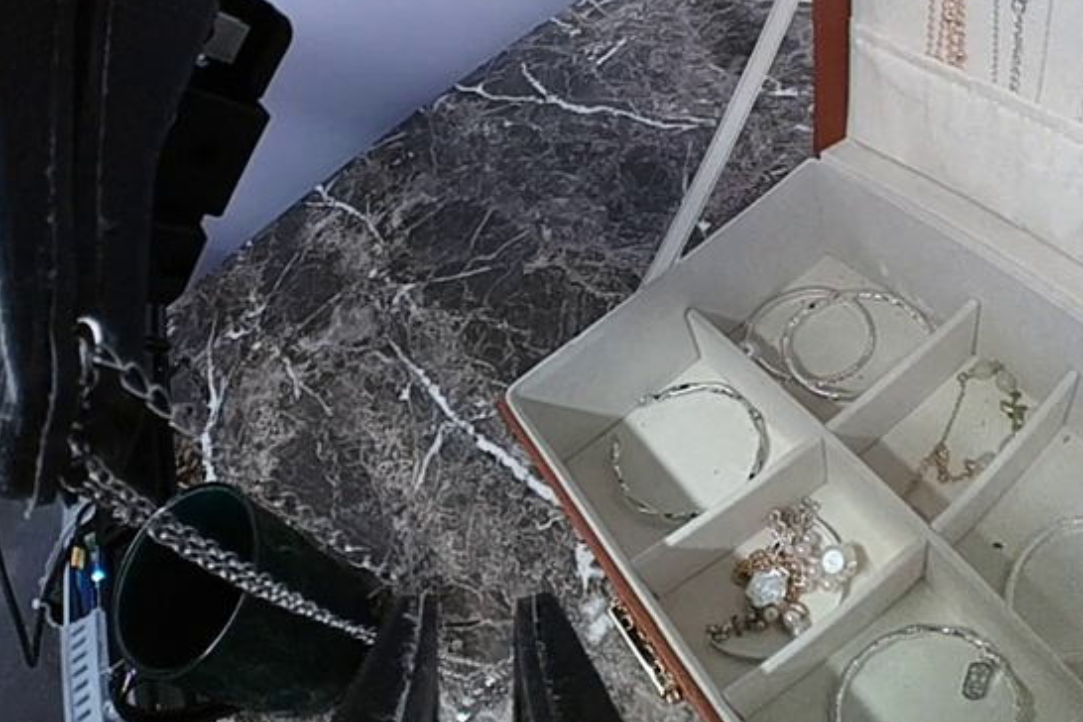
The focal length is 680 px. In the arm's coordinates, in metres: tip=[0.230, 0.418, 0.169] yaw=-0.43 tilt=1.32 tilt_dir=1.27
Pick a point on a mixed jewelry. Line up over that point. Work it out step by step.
Mixed jewelry: at (982, 369)
Where the gripper would land: (475, 621)
Error right in the image ~ 0.147 m
Error up in the image ~ 0.101 m
Image right, in the arm's axes = (cos(yaw), sin(yaw)) = (cos(-0.43), sin(-0.43)) = (0.909, -0.417)
Image up, in the arm's axes = (-sin(yaw), cos(yaw)) = (0.417, 0.909)
Move = error right * image right + error up * image up = 0.147 * (0.909, -0.417) + 0.101 * (0.417, 0.909) = (0.176, 0.031) m
New position = tip + move = (0.230, 0.418) + (0.176, 0.031) = (0.406, 0.449) m
Length of the move = sqrt(0.176**2 + 0.031**2) = 0.179 m
Lined up before moving (within 0.02 m)? 0.179 >= 0.02, so no
